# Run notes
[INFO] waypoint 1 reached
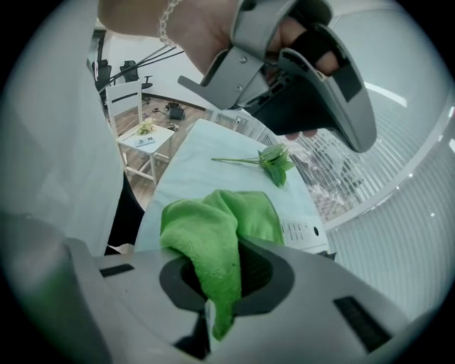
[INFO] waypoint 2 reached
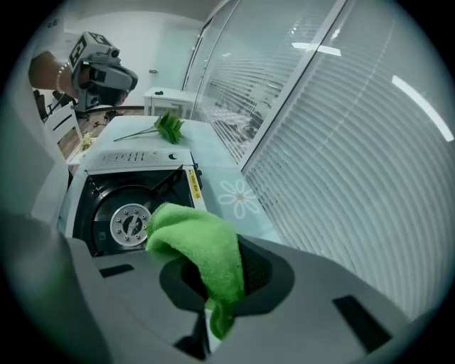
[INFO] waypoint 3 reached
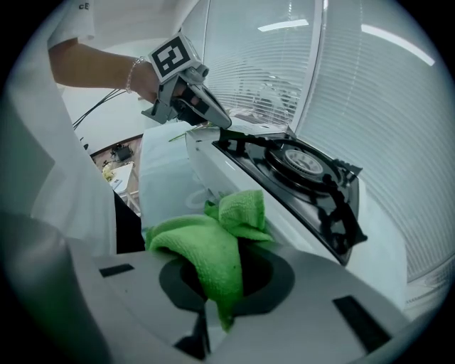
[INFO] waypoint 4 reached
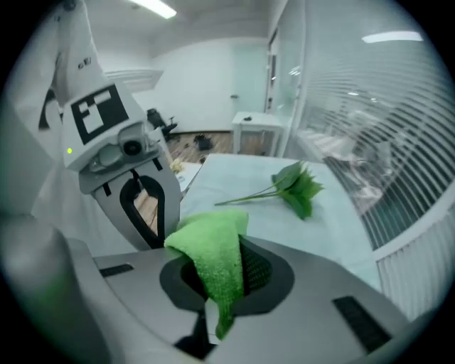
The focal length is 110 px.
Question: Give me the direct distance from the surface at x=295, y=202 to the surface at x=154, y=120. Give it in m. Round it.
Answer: 3.65 m

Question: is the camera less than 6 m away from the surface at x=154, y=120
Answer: yep

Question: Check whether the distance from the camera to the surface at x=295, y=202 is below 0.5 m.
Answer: yep

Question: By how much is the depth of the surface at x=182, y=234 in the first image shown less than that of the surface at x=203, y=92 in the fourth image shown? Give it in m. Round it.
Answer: 2.22 m

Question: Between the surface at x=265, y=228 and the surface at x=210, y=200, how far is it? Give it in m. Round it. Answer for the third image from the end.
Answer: 0.19 m

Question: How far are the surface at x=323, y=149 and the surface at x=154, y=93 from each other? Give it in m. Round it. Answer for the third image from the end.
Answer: 1.76 m

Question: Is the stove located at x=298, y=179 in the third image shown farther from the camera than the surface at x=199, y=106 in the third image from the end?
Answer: nope

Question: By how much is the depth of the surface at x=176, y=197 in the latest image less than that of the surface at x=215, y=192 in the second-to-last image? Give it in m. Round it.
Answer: 0.03 m

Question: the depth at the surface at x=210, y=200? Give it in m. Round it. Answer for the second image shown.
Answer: 0.30 m

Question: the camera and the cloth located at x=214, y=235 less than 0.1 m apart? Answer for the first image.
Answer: yep

